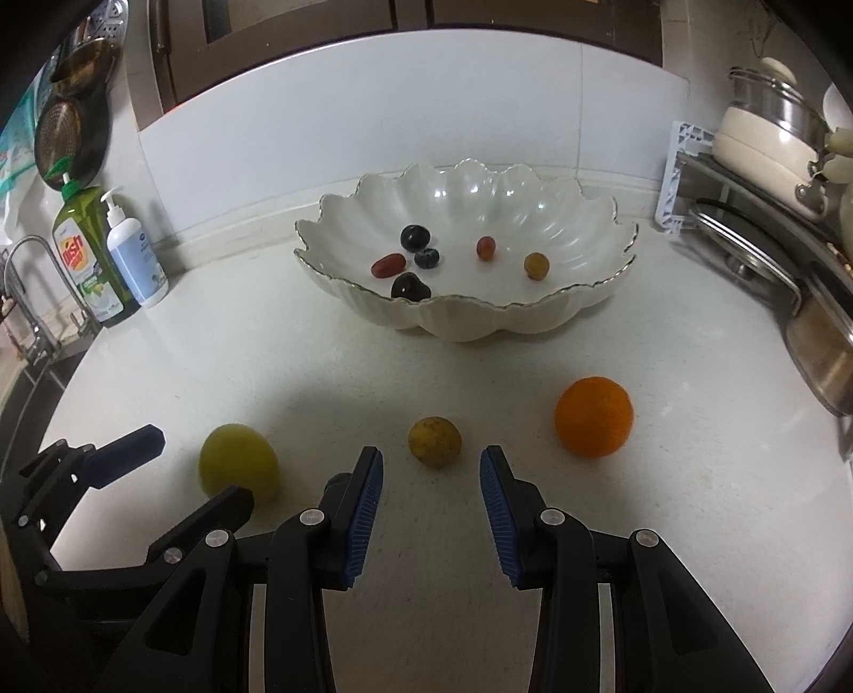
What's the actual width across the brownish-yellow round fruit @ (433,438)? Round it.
0.03 meters
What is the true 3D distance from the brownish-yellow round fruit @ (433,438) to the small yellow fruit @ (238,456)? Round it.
0.10 meters
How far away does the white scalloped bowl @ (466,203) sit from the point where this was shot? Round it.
0.34 meters
